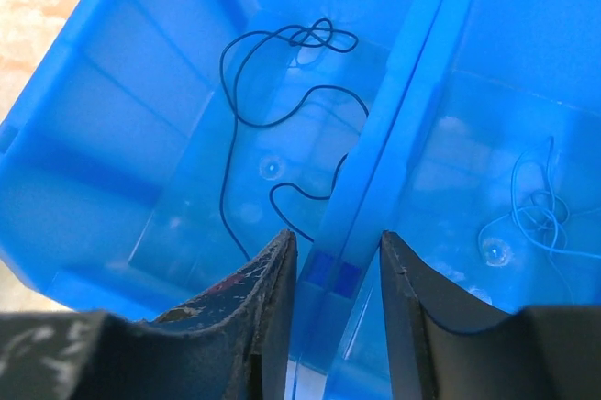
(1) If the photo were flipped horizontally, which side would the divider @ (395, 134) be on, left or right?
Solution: left
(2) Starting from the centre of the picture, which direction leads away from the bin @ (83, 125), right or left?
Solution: right
